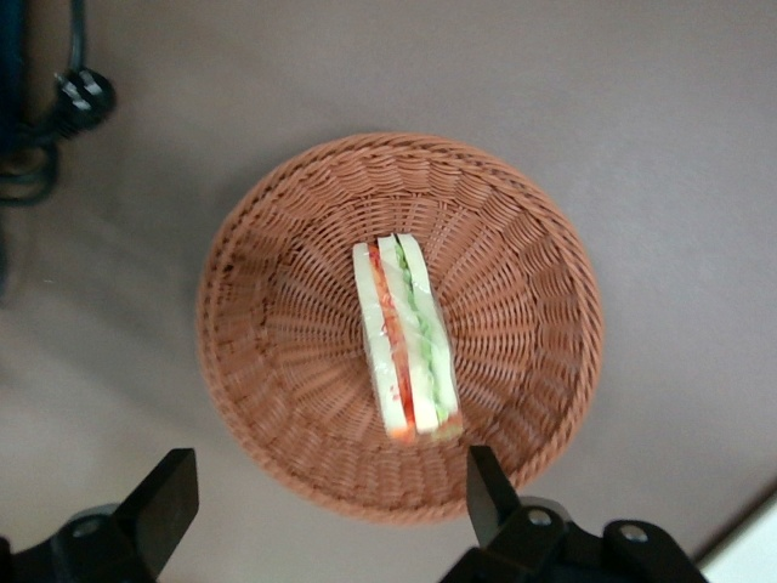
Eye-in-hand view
Query: Judging by the image, how wide do you think the basket is?
Result: 28.8 cm
Query: how wide is the sandwich, more than 10 cm?
Result: no
